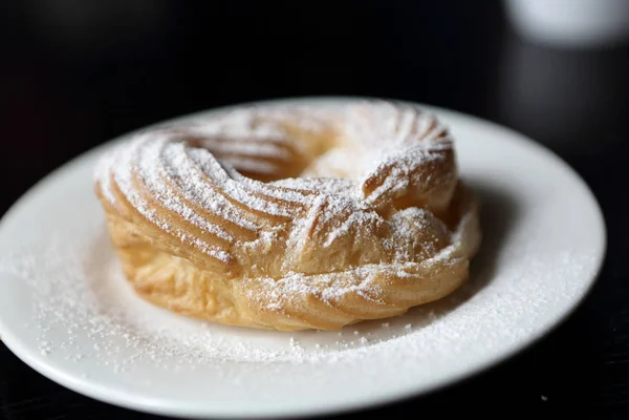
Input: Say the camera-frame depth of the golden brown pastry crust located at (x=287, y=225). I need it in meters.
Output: 0.261 meters.
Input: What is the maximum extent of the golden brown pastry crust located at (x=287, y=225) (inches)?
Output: Roughly 3.5 inches at its longest.
